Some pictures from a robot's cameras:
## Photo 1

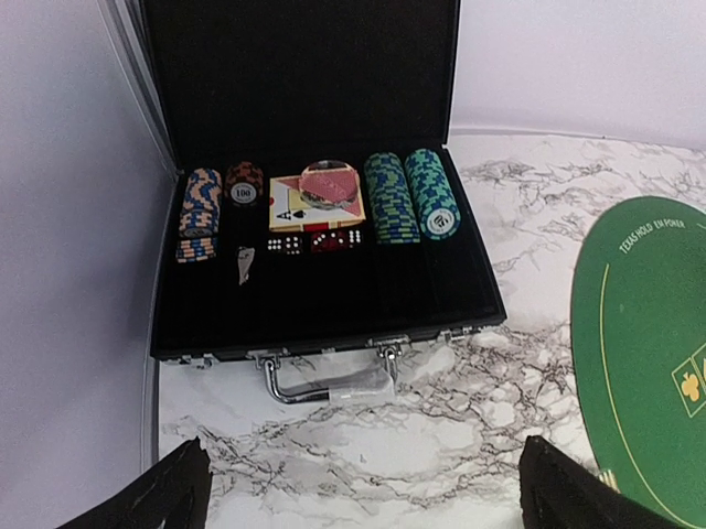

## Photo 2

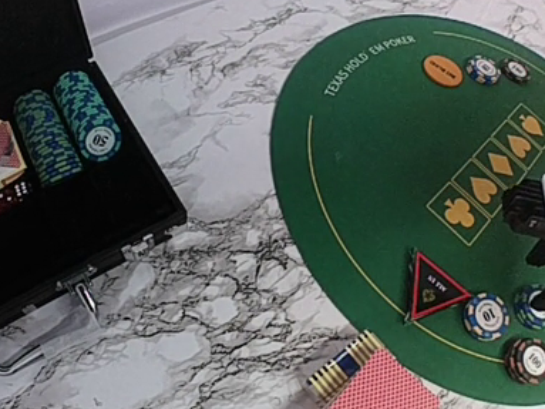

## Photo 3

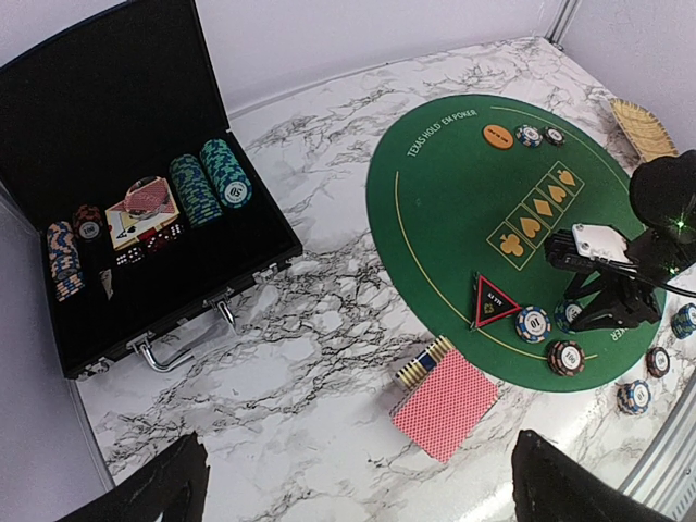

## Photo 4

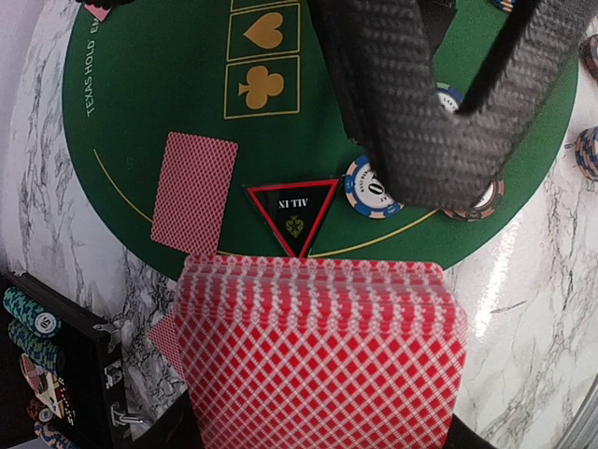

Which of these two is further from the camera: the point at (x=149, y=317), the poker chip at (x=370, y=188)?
The point at (x=149, y=317) sits farther back.
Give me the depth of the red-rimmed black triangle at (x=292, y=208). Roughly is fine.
It's about 8 in away.
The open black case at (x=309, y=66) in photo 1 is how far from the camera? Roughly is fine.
About 12 in.
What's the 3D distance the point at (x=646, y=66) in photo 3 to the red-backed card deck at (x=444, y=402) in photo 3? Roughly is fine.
Best guess: 35 in.
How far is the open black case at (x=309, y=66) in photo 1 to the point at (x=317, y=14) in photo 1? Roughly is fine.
It's about 2 in.
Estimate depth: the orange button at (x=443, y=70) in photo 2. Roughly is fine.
Its depth is about 21 in.
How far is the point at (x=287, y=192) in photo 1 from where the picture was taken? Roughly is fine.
Roughly 14 in from the viewpoint.
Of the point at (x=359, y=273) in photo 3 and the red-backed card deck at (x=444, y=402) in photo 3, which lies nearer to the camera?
The red-backed card deck at (x=444, y=402) in photo 3 is closest.
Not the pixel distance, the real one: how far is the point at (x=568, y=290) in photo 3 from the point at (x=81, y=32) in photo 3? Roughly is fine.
24 in or so.
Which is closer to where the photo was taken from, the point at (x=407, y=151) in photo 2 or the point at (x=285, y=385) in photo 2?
That's the point at (x=285, y=385) in photo 2.
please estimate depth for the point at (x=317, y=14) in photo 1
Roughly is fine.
Its depth is about 11 in.
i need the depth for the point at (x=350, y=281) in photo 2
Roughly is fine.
15 in or so.
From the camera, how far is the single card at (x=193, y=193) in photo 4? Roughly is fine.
That's 9 in.
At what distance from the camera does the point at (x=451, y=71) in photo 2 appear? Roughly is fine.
21 in from the camera.
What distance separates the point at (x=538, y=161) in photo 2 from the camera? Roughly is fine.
19 in from the camera.
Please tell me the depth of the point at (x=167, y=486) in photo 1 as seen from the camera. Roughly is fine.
3 in.
